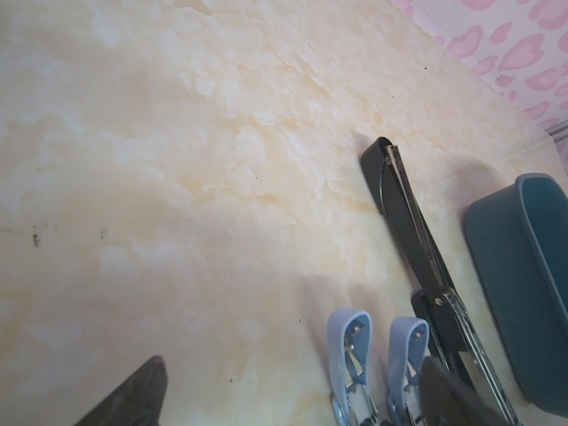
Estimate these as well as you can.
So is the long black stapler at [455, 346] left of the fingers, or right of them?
Right.
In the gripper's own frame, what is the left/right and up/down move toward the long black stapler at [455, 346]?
Right 5.6 inches, down 3.9 inches.
